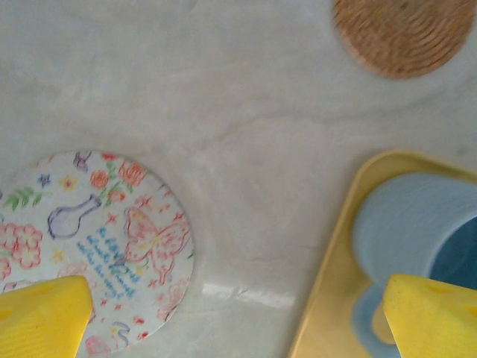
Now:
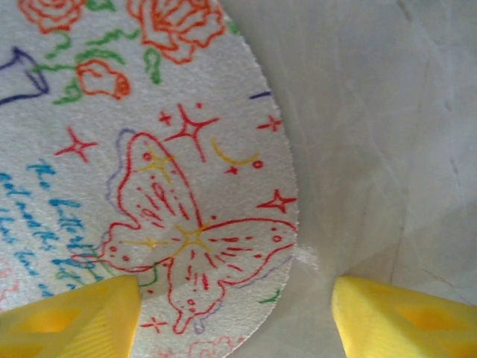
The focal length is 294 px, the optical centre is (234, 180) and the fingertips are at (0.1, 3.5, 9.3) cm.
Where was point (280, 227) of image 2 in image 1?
[183, 224]
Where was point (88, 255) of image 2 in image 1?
[121, 259]
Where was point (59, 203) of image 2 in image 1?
[109, 240]
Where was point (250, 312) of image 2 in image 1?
[186, 264]
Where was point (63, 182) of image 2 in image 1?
[109, 232]
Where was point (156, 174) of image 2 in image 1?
[138, 219]
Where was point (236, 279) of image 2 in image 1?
[175, 250]
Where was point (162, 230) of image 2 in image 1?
[145, 239]
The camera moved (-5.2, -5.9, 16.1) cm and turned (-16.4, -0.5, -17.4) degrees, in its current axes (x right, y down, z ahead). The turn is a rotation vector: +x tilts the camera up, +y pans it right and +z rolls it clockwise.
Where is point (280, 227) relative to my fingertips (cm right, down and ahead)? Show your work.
Match in image 1: (183, 224)
Lens distortion: small
With the camera's turn undone = (183, 224) rotated by (16.4, 0.5, 17.4) degrees = (187, 124)
Parallax in y = 124 − 227 = -103 px
Pixels from centre = 124 − 180 = -56 px
Depth = (focal length × move down − pixels from centre × move ahead) ÷ parallax = (294 × (-5.9) − (-56) × 16.1) ÷ (-103) = (-1734.6 − (-901.6)) ÷ (-103) = -833 ÷ (-103) = 8.1 cm
Right of the camera = (x − centre x) × depth ÷ focal length = (280 − 234) × 8.1 ÷ 294 = 1.3 cm
Down from the camera = (y − centre y) × depth ÷ focal length = (227 − 180) × 8.1 ÷ 294 = 1.3 cm
From the fingertips = (right, down, depth) − fingertips = (1.3, 1.3, 8.1) − (0.1, 3.5, 9.3) = (1.2, -2.2, -1.2) cm
Is that point where the fingertips would close? no
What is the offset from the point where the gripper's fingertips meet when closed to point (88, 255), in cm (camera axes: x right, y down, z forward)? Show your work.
Match in image 1: (121, 259)
Lens distortion: small
With the camera's turn undone = (121, 259) rotated by (16.4, 0.5, 17.4) degrees = (120, 138)
Parallax in y = 138 − 255 = -117 px
Pixels from centre = 138 − 180 = -42 px
Depth = (focal length × move down − pixels from centre × move ahead) ÷ parallax = (294 × (-5.9) − (-42) × 16.1) ÷ (-117) = (-1734.6 − (-676.2)) ÷ (-117) = -1058.4 ÷ (-117) = 9.0 cm
Right of the camera = (x − centre x) × depth ÷ focal length = (88 − 234) × 9.0 ÷ 294 = -4.5 cm
Down from the camera = (y − centre y) × depth ÷ focal length = (255 − 180) × 9.0 ÷ 294 = 2.3 cm
From the fingertips = (right, down, depth) − fingertips = (-4.5, 2.3, 9.0) − (0.1, 3.5, 9.3) = (-4.6, -1.2, -0.3) cm
Is that point where the fingertips would close? maybe
